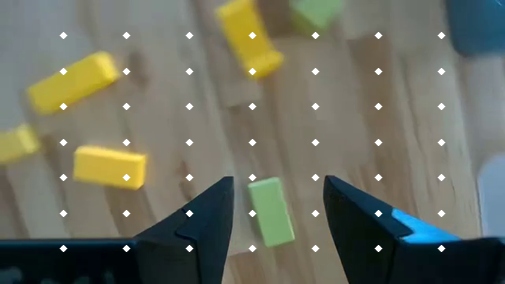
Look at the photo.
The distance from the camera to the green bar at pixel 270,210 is 24.2 centimeters.
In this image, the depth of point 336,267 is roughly 26.1 centimeters.
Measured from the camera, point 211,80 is 24.3 centimeters away.
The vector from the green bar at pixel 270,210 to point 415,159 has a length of 15.0 centimeters.
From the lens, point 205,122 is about 24.7 centimeters away.
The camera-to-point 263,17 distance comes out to 23.6 centimeters.
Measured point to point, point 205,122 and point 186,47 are 7.2 centimeters apart.
